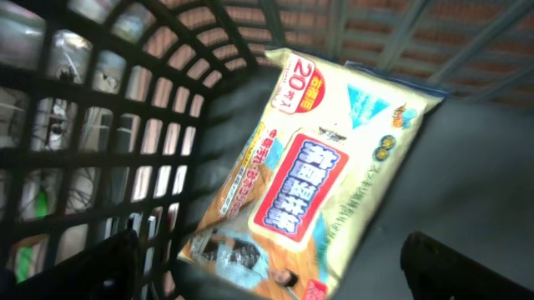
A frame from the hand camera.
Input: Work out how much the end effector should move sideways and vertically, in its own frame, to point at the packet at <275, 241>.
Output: Right: 0.6 cm and down: 8.4 cm.
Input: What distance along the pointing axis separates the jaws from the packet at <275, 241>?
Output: About 8.7 cm.
